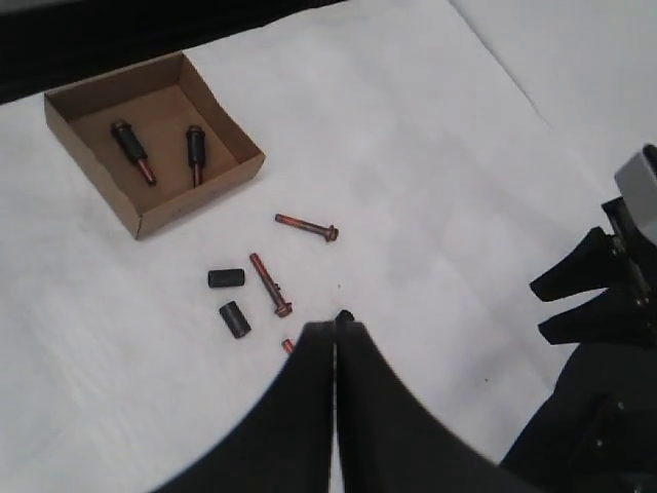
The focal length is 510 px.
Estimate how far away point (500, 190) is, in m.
0.720
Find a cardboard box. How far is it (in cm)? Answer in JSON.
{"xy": [196, 201], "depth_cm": 49.3}
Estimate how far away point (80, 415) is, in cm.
40.5
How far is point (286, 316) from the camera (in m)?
0.509
